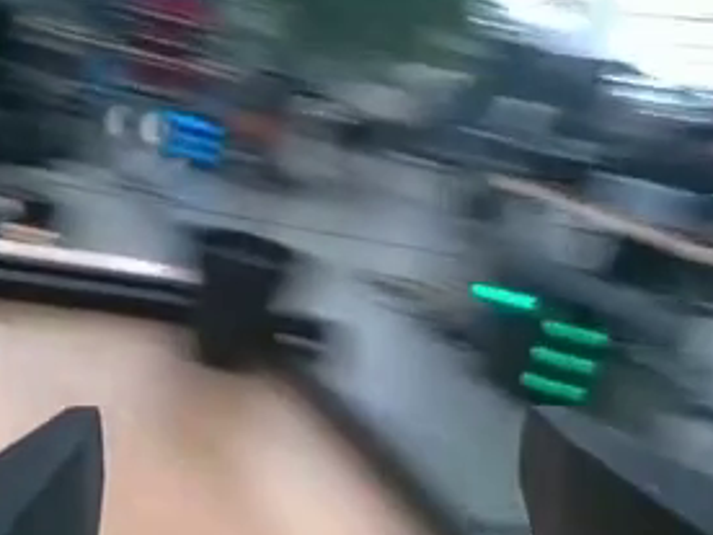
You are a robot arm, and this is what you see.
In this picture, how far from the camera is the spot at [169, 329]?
69.9 cm
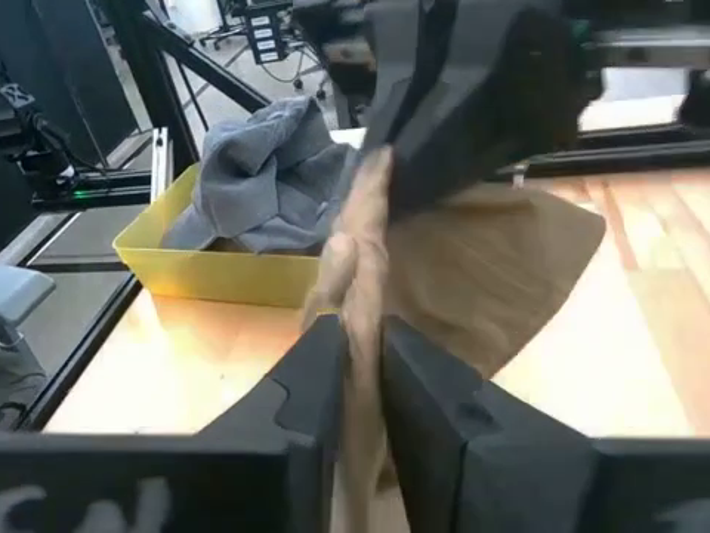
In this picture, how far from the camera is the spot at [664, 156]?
53.7 cm
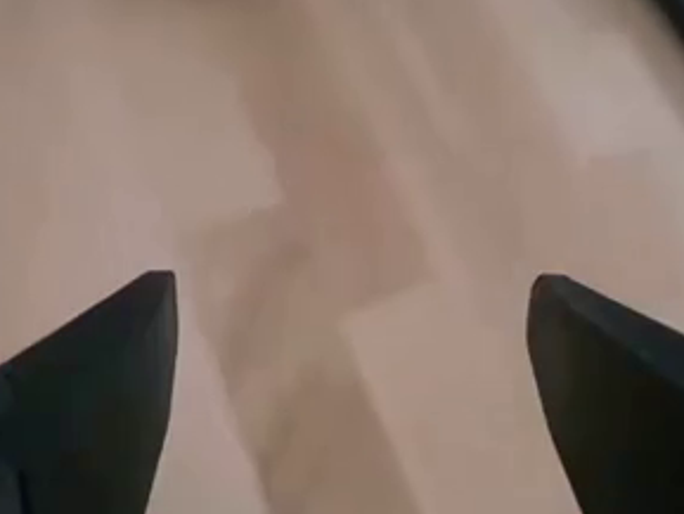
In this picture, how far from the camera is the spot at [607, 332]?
8.8 cm
